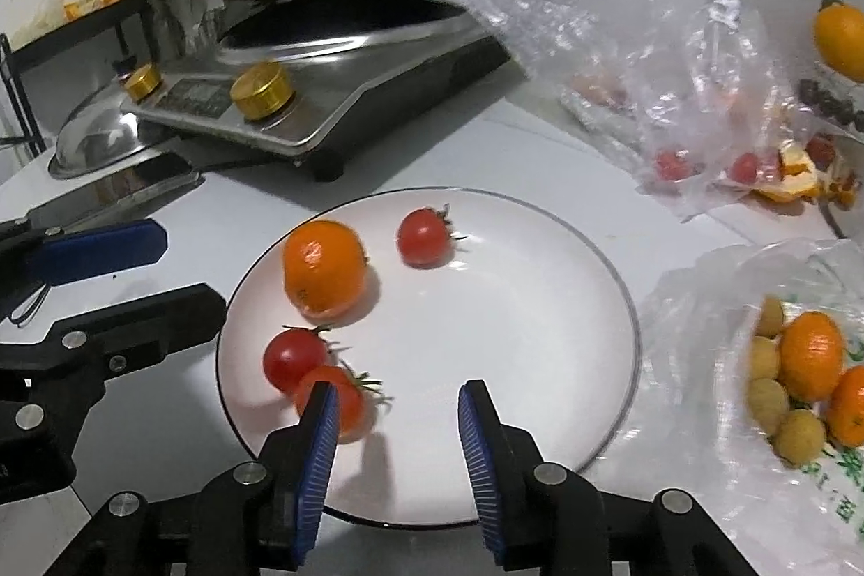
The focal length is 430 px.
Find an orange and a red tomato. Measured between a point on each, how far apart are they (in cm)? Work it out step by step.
Orange: at (325, 256), depth ~ 18.4 cm
Red tomato: at (298, 351), depth ~ 16.8 cm
Gap across the image ~ 4.0 cm
Depth gap = 18.4 - 16.8 = 1.6 cm
Distance = sqrt(gap across the image**2 + depth gap**2) = sqrt(4.0**2 + 1.6**2) = 4.3 cm
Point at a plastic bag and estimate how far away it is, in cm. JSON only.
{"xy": [634, 14], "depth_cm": 23.0}
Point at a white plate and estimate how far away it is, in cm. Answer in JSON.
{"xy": [530, 309], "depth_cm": 20.0}
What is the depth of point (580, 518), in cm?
6.1
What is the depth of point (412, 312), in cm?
20.7
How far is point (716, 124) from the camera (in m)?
0.236
